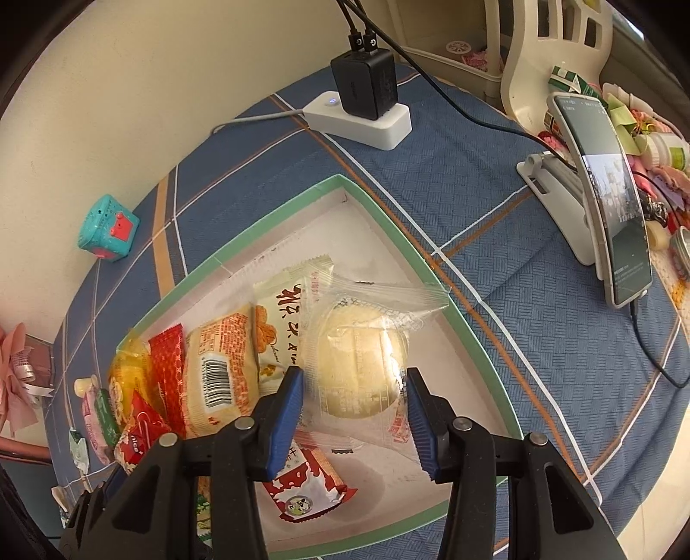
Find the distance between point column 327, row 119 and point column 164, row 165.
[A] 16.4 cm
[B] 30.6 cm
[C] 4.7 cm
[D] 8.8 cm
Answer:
[B]
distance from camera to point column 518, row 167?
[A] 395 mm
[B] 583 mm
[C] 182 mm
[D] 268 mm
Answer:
[C]
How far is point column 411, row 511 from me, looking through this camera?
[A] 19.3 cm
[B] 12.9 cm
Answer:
[B]
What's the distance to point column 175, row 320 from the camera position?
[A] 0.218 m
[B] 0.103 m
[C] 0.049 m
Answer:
[A]
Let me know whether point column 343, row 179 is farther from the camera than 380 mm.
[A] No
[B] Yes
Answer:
[A]
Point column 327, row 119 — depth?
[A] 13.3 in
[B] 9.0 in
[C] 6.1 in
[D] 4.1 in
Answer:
[B]
